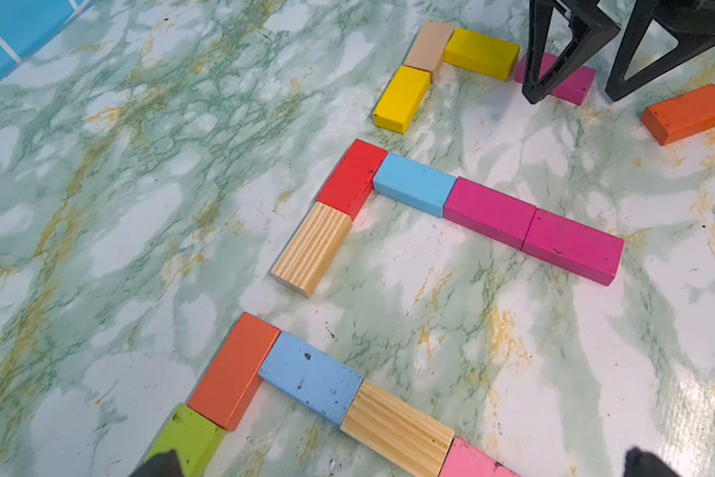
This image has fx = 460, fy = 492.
[request] Would the hand remain short of the magenta block at column 573, row 246 following a 100 mm forward move along its axis? Write 1 for yes and 0 for no.
[reply] 1
[request] Along the tool's pointing axis, how far past the tip is the yellow block at column 395, row 112? Answer in a sentence.
[reply] In the gripper's forward direction, the gap from the tips to the yellow block at column 395, row 112 measures 311 mm.
[request] State whether the magenta block at column 573, row 246 appears left or right of the gripper. Answer in a sentence.
[reply] To center on the magenta block at column 573, row 246, the arm must translate right.
[request] Sideways adjustment for the yellow block at column 395, row 112? Answer in a sentence.
[reply] To line the gripper up with the yellow block at column 395, row 112, it needs to move 3 mm right.
